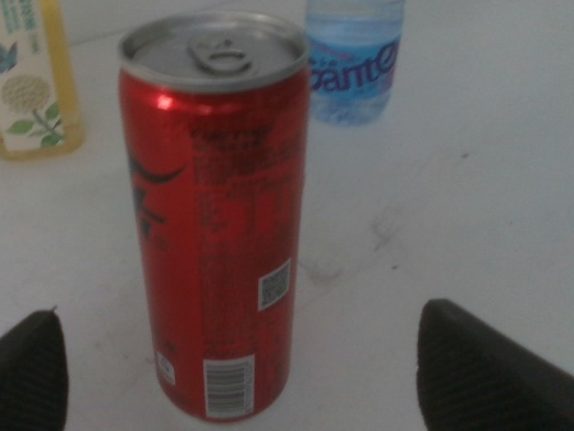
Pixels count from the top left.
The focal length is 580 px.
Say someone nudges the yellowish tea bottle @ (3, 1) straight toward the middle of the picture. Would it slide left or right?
right

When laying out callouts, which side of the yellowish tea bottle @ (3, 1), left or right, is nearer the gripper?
right

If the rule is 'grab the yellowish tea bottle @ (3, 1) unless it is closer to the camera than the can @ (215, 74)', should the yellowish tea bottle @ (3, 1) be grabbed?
yes

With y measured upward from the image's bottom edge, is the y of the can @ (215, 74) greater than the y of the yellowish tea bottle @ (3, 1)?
no

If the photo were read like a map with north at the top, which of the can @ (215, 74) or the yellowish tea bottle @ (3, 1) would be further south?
the can

